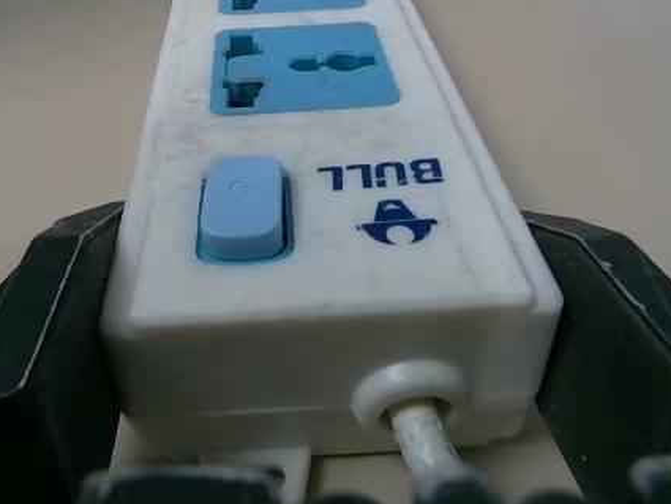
Operator: Locate the power strip in 3D relative to the camera. Output x, y, z in centimeters, where the axes are x right, y up, z backward.
Robot: [0.8, -1.2, -7.7]
Operator: x, y, z in centimeters of the blue switch relative to the camera (x right, y up, z backward)?
Robot: [-0.3, -0.6, -8.1]
